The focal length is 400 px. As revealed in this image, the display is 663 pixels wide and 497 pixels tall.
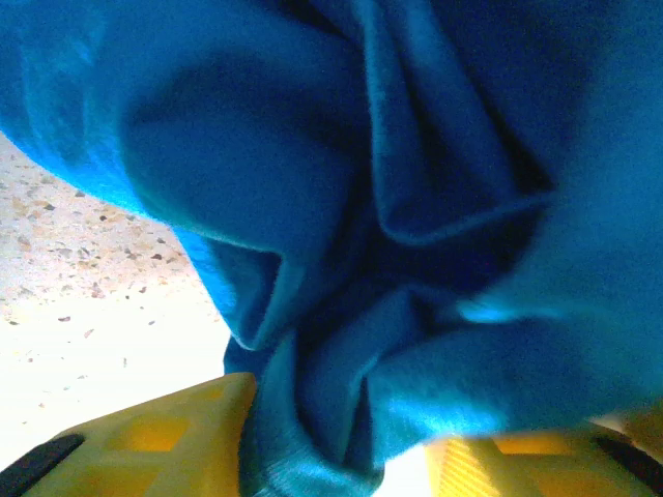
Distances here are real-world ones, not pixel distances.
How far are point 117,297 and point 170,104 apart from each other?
7.1cm

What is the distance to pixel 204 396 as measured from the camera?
0.255 ft

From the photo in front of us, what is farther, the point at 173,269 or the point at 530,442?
the point at 173,269

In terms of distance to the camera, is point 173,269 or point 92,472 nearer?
point 92,472

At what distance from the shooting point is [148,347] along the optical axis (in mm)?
127

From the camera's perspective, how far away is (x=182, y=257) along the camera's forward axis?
0.405ft

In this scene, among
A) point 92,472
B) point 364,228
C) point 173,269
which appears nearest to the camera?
point 92,472

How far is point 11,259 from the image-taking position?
107mm

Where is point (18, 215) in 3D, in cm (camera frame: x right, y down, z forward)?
(-8.3, -0.8, 10.5)

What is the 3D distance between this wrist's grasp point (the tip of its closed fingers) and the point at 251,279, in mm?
34

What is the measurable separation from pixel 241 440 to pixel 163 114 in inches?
2.52

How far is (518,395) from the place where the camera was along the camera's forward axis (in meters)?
0.062

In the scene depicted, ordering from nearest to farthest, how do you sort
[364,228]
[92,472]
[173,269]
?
[92,472]
[364,228]
[173,269]

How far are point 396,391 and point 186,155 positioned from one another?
0.056m

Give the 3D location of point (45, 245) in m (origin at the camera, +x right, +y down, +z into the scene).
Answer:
(-0.078, -0.001, 0.109)

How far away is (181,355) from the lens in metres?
0.131

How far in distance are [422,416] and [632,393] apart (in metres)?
0.031

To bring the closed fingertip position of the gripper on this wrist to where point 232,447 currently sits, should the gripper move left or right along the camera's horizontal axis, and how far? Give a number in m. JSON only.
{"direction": "left", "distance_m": 0.019}

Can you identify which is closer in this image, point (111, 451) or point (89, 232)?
point (111, 451)

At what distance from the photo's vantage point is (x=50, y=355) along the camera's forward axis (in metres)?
0.117

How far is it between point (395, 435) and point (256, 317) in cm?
4.4

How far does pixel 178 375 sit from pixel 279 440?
0.076 meters

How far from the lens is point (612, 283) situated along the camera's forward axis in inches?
2.32

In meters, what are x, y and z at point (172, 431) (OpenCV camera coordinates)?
(-0.028, 0.033, 0.071)

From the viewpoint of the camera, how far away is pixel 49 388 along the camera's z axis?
0.390 feet

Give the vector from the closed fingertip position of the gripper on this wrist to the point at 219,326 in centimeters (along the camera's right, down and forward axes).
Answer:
(-3.8, -0.8, 4.0)

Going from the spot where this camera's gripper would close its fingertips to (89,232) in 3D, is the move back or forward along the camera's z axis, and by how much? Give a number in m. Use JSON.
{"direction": "forward", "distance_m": 0.019}
